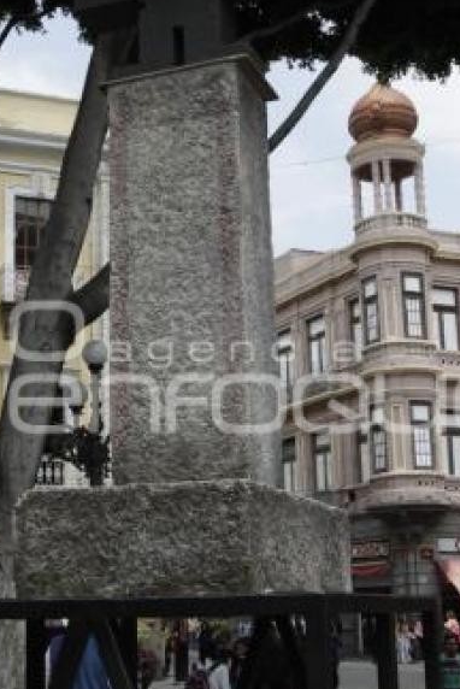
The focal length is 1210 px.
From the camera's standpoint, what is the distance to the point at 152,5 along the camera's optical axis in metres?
4.21

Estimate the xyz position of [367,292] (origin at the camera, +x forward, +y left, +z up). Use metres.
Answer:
(36.16, -4.03, 1.53)

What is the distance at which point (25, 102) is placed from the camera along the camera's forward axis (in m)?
26.9

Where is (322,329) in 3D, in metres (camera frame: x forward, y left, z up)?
(39.01, -2.91, 0.47)

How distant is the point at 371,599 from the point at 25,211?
23317mm

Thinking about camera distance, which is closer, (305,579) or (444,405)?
(305,579)

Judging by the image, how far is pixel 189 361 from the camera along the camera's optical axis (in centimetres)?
385

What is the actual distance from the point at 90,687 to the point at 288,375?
3233cm

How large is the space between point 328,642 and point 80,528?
3.08ft

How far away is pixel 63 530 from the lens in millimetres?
3637

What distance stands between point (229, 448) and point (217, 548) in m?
0.36

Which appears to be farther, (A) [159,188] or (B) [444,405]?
(B) [444,405]

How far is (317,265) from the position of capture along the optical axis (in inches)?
1549

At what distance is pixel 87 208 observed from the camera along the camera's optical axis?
36.9 ft

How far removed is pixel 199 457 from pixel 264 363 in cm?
39

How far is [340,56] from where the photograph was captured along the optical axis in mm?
11940

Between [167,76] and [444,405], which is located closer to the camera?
[167,76]

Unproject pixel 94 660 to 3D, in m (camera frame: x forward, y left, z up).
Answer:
(7.82, 0.88, -2.05)

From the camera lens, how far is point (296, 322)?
133ft

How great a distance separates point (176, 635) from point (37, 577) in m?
22.9

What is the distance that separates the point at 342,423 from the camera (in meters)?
36.8
